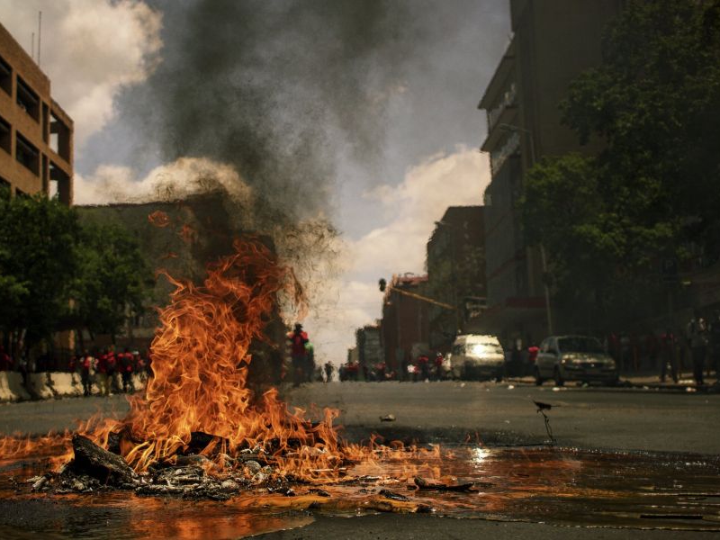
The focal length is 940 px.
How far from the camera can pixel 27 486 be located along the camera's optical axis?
6.79 meters

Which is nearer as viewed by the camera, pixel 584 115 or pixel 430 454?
pixel 430 454

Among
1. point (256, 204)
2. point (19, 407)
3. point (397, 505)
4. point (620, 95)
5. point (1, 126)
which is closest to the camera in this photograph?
point (397, 505)

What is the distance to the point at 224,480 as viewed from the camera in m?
6.70

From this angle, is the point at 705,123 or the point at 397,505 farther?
the point at 705,123

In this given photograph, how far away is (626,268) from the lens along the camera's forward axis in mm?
42662

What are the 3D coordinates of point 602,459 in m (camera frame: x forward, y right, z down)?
(8.46, 2.17, 1.70)

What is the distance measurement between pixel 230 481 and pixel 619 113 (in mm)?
22870

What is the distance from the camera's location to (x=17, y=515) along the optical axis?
5.53 m

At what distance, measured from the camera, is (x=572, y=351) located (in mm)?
33375

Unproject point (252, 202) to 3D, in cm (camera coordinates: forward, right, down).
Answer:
(1057, -122, -76)

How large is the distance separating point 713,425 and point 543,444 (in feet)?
11.7

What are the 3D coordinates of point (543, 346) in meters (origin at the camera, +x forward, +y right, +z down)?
(36.33, 7.05, 2.97)

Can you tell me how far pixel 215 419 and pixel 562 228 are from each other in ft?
119

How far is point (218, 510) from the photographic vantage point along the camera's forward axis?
5.68 metres

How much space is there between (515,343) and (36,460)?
51156 mm

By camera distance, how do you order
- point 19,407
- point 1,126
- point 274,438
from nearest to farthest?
1. point 274,438
2. point 19,407
3. point 1,126

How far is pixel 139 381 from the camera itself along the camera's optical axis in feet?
148

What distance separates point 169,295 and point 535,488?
410cm

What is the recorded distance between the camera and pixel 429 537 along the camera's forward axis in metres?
4.77

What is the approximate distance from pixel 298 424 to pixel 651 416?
790 centimetres

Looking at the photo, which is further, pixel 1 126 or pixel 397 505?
pixel 1 126

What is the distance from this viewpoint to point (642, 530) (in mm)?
4988
